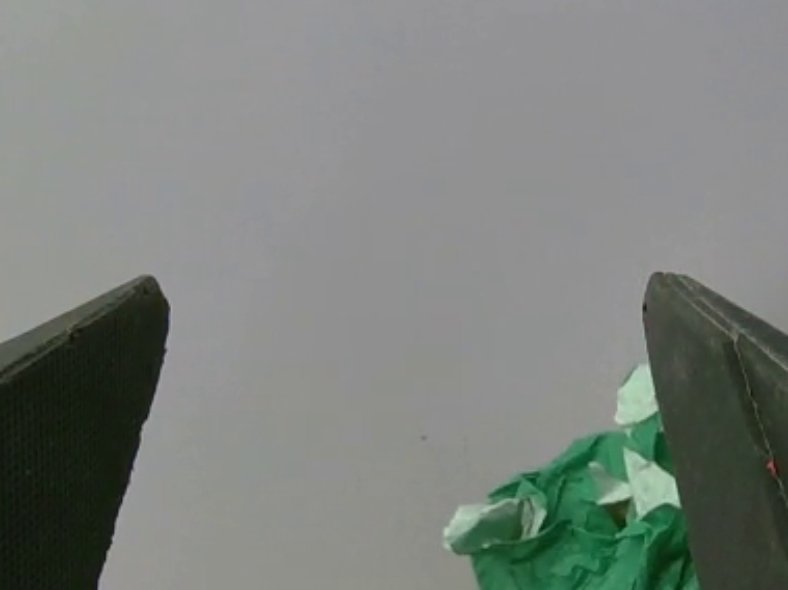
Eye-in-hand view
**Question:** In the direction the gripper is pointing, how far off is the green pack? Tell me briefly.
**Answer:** Estimated 1.4 cm.

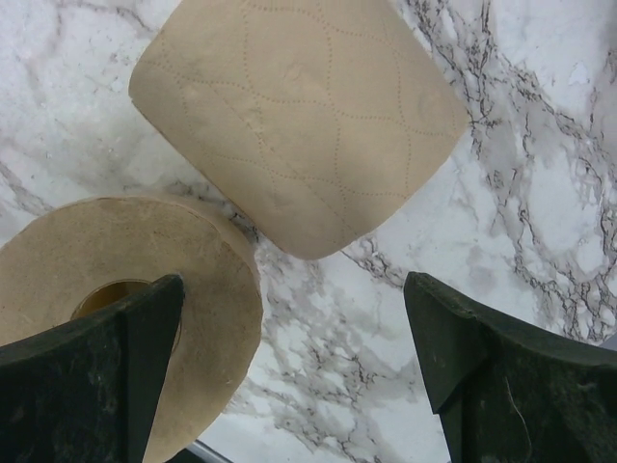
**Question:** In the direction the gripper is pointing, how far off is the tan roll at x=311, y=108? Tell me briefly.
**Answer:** Estimated 4.0 cm.

